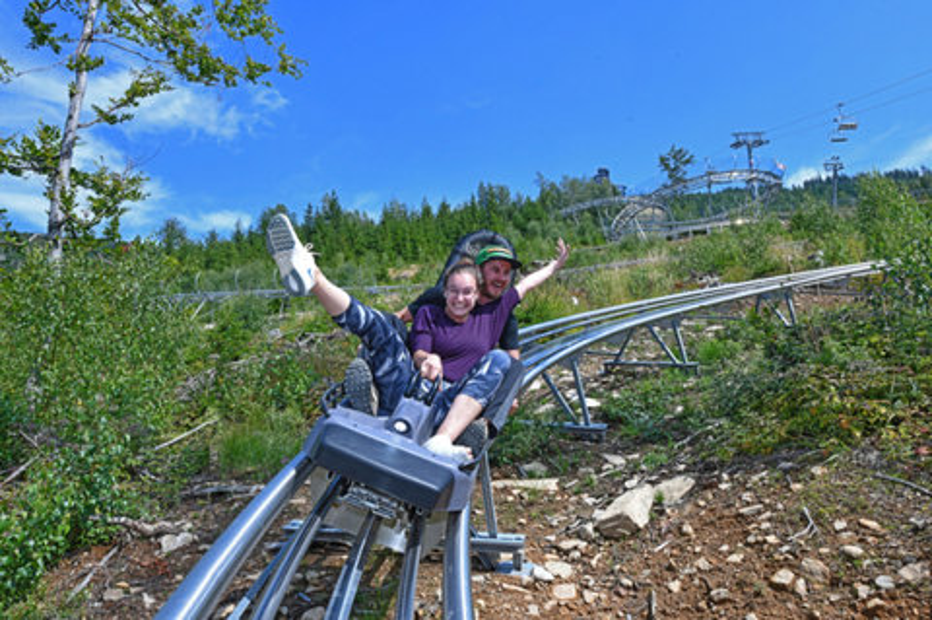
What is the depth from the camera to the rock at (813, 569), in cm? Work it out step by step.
Edges: (801, 561), (829, 576)
True span parallel to the image plane ≈ 13.9 cm
Span in the image = sqrt((829 - 801)^2 + (576 - 561)^2) = 32 px
Focal length ≈ 620 px
Distance from the camera = focal length * true span / span in the image = 620 * 13.9 / 32 = 269.3 cm
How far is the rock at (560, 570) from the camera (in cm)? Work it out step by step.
Edges: (544, 565), (573, 573)
True span parallel to the image plane ≈ 15.5 cm
Span in the image = sqrt((573 - 544)^2 + (573 - 565)^2) = 30 px
Distance from the camera = focal length * true span / span in the image = 620 * 15.5 / 30 = 320.3 cm
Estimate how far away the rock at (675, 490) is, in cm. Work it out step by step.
Edges: (655, 496), (695, 483)
True span parallel to the image plane ≈ 25.5 cm
Span in the image = sqrt((695 - 655)^2 + (496 - 483)^2) = 42 px
Distance from the camera = focal length * true span / span in the image = 620 * 25.5 / 42 = 376.4 cm
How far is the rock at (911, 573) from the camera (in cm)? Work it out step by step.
Edges: (897, 576), (929, 570)
True span parallel to the image plane ≈ 13.3 cm
Span in the image = sqrt((929 - 897)^2 + (576 - 570)^2) = 33 px
Distance from the camera = focal length * true span / span in the image = 620 * 13.3 / 33 = 249.9 cm
